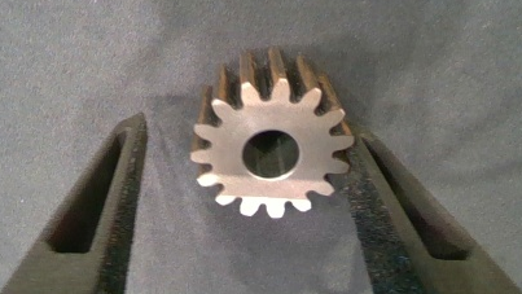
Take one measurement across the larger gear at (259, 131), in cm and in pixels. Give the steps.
Physical size: about 4.0 cm
Opposite edges: (198, 120), (346, 148)
Size in pixels = sqrt((346 - 198)^2 + (148 - 120)^2) = 151 px
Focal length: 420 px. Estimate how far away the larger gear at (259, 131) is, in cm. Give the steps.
Depth = focal length * physical size / size in pixels = 420 * 4.0 / 151 = 11.1 cm
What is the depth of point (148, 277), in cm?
17.4
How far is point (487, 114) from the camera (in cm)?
12.8
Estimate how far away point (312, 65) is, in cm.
12.3
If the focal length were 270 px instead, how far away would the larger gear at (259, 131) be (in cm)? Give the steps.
Depth = focal length * physical size / size in pixels = 270 * 4.0 / 151 = 7.2 cm
